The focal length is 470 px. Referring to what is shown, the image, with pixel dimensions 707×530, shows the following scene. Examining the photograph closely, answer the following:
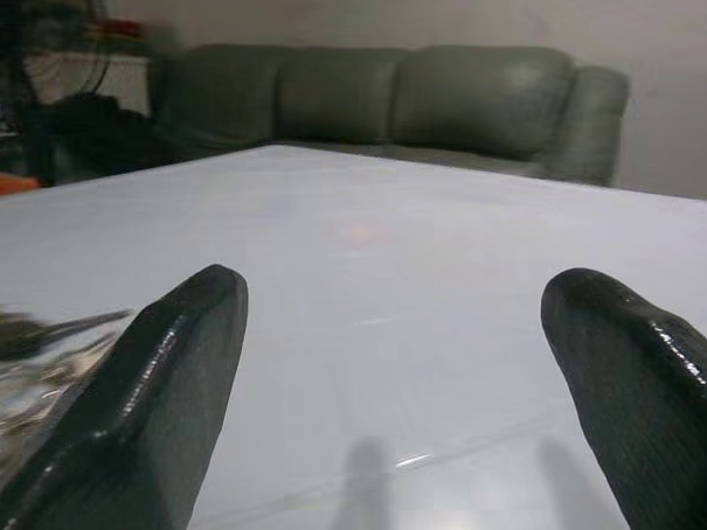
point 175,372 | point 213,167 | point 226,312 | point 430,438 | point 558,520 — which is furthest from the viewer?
point 213,167

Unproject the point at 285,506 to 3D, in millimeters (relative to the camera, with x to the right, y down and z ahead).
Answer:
(-29, 104, 206)

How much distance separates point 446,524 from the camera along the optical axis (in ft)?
0.659

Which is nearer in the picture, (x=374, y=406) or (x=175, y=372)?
(x=175, y=372)

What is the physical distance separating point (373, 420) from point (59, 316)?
0.229 metres

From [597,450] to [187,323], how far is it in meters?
0.072

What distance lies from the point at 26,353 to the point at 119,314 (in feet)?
0.198

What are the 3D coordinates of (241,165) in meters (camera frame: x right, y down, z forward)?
(-0.214, -0.190, 0.906)

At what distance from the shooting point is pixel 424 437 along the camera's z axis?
0.246 meters

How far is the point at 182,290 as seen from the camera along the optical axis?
0.269ft

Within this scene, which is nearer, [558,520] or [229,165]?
[558,520]

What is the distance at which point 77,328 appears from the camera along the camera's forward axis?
0.316m

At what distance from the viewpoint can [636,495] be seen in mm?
72

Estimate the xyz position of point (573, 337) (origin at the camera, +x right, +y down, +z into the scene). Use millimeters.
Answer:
(42, 14, 92)

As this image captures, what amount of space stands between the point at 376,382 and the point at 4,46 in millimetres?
1063

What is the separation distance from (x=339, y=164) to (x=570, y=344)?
34.19 inches

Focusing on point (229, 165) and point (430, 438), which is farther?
point (229, 165)

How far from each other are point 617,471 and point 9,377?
0.989 ft

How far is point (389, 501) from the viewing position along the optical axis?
0.210 metres

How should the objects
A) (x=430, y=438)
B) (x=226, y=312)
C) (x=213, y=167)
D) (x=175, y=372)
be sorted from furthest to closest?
(x=213, y=167) > (x=430, y=438) > (x=226, y=312) > (x=175, y=372)

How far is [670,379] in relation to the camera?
0.065 meters

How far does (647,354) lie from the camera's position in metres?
0.069

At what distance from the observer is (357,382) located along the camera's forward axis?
0.283 metres
